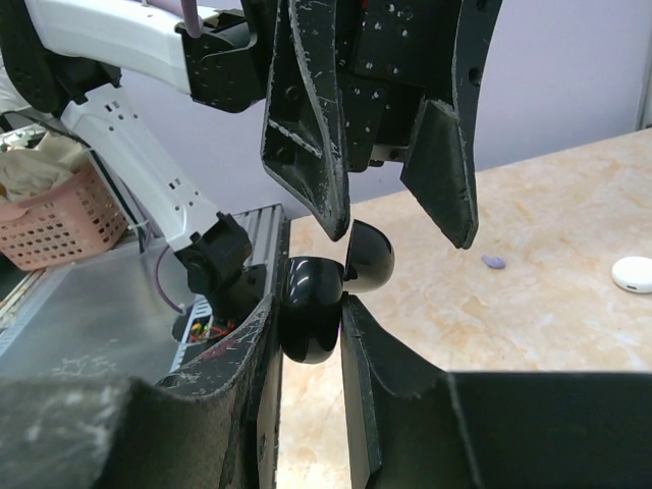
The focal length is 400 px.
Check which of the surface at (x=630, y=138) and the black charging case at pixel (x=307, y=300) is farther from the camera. The surface at (x=630, y=138)
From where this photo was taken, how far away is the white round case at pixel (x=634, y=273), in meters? 0.435 meters
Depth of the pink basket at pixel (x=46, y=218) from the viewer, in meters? 0.794 meters
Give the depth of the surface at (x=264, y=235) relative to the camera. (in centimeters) 75.4 centimeters
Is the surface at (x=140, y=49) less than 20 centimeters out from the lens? No
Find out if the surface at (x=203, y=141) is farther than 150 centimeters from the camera No
